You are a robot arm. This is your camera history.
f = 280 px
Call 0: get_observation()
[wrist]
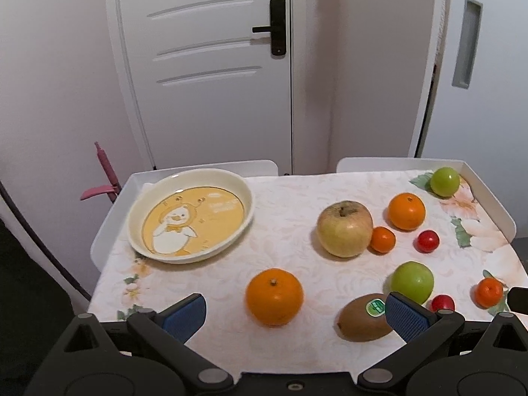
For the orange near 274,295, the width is 5.7 centimetres.
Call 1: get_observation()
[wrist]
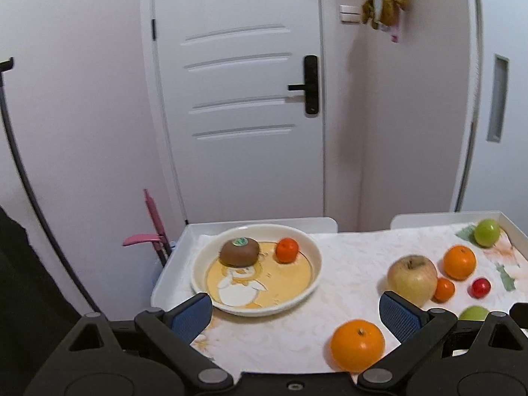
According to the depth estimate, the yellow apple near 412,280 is 32.3 centimetres from the camera.
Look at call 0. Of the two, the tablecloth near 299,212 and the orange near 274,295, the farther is the tablecloth.
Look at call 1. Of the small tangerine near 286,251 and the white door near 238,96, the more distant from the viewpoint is the white door.
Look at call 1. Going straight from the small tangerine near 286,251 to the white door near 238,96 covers 97.6 centimetres.
